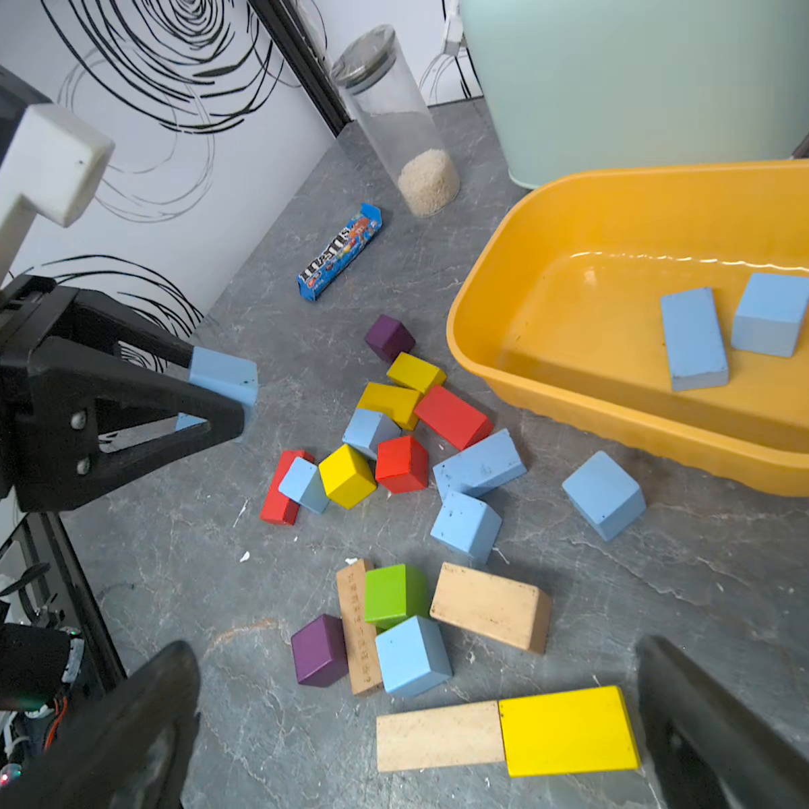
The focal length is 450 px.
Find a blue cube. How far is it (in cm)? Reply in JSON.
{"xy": [409, 647], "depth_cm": 25.7}
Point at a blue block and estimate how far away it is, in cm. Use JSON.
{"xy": [602, 490], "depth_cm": 24.7}
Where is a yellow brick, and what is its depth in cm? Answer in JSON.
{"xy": [566, 731], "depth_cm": 21.6}
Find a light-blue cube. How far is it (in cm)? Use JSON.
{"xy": [777, 296], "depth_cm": 24.6}
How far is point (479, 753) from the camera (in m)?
0.229
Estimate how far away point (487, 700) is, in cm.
25.2
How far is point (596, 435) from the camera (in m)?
0.294
